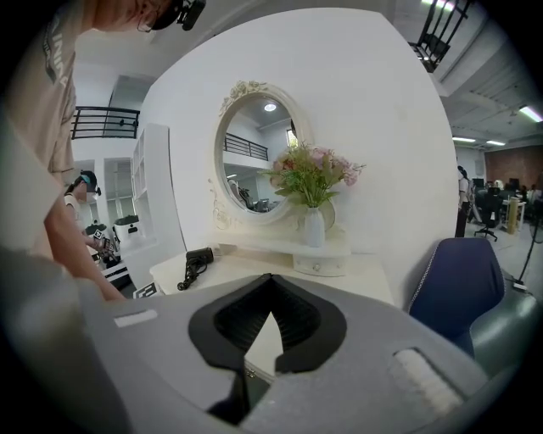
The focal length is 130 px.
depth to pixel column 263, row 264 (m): 0.490
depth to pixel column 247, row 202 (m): 0.617
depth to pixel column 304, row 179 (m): 0.331
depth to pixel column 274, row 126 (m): 0.472
